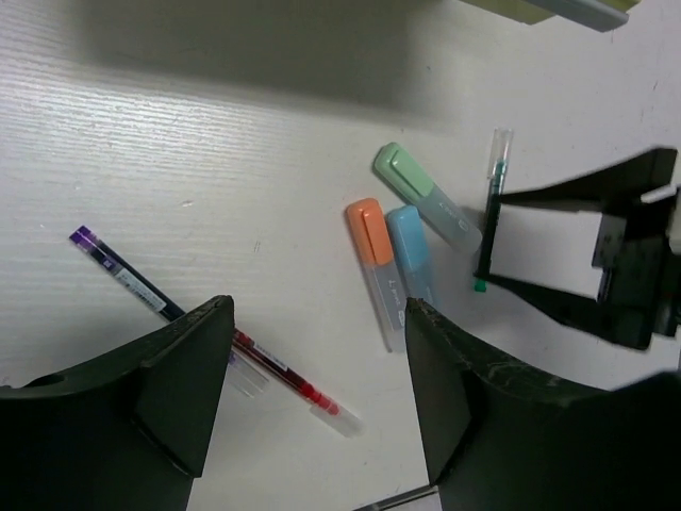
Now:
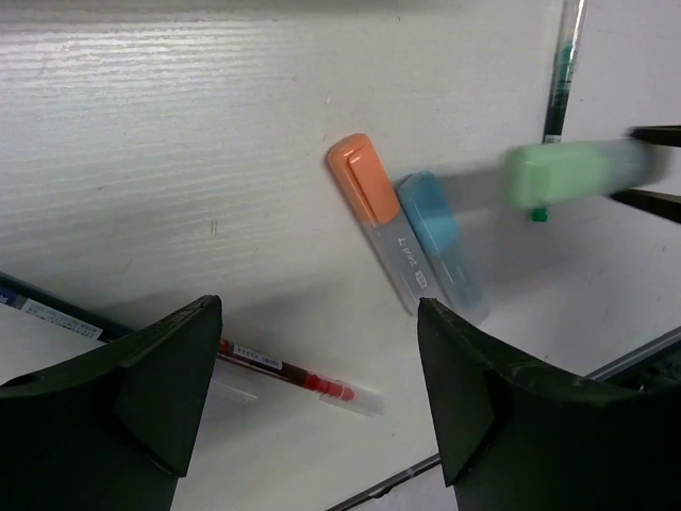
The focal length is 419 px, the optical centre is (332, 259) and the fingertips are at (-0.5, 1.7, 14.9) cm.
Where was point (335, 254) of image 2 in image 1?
[340, 286]
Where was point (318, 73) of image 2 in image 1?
[346, 155]
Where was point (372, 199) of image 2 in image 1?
[375, 245]
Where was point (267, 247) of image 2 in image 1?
[292, 270]
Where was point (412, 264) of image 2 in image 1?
[397, 303]
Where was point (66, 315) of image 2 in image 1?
[145, 286]
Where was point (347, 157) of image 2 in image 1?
[362, 211]
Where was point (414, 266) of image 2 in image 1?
[398, 306]
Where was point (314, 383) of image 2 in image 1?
[308, 392]
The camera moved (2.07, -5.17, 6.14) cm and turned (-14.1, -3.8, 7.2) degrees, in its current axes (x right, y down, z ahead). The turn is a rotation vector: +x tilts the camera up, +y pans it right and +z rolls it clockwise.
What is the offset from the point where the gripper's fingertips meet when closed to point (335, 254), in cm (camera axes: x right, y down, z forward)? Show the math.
Match in image 1: (340, 286)
Lens distortion: small
Without the rotation = (340, 286) rotated by (14.1, 3.8, -7.2) degrees = (365, 179)
Parallax in y = 179 - 254 = -75 px
Pixels from centre = 179 - 259 = -80 px
Depth = (focal length * move down - pixels from centre * move ahead) / parallax = (419 * (-5.17) - (-80) * 6.14) / (-75) = (-2166.23 - (-491.2)) / (-75) = -1675.03 / (-75) = 22.3 cm
Right of the camera = (x - centre x) * depth / focal length = (335 - 332) * 22.3 / 419 = 0.2 cm
Down from the camera = (y - centre y) * depth / focal length = (254 - 259) * 22.3 / 419 = -0.3 cm
From the fingertips = (right, down, depth) - fingertips = (0.2, -0.3, 22.3) - (-0.5, 1.7, 14.9) = (0.7, -2.0, 7.4) cm
Would closing now pinch that exact spot? no
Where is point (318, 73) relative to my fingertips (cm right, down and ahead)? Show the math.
Match in image 1: (346, 155)
Lens distortion: small
Without the rotation = (346, 155) rotated by (14.1, 3.8, -7.2) degrees = (355, 33)
Parallax in y = 33 - 73 = -40 px
Pixels from centre = 33 - 259 = -226 px
Depth = (focal length * move down - pixels from centre * move ahead) / parallax = (419 * (-5.17) - (-226) * 6.14) / (-40) = (-2166.23 - (-1387.64)) / (-40) = -778.59 / (-40) = 19.5 cm
Right of the camera = (x - centre x) * depth / focal length = (318 - 332) * 19.5 / 419 = -0.7 cm
Down from the camera = (y - centre y) * depth / focal length = (73 - 259) * 19.5 / 419 = -8.7 cm
From the fingertips = (right, down, depth) - fingertips = (-0.7, -8.7, 19.5) - (-0.5, 1.7, 14.9) = (-0.2, -10.4, 4.6) cm
Would closing now pinch that exact spot? no
